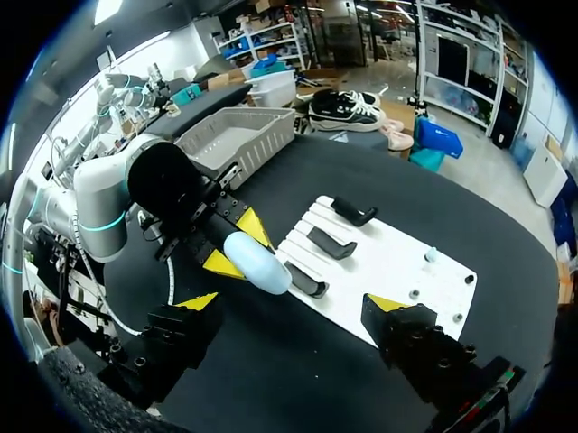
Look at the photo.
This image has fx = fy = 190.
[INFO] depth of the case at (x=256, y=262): 0.114 meters
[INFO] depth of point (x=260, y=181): 0.388 meters
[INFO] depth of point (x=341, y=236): 0.270 meters
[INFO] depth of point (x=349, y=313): 0.210 meters
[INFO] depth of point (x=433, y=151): 0.923 meters
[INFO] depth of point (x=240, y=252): 0.118 meters
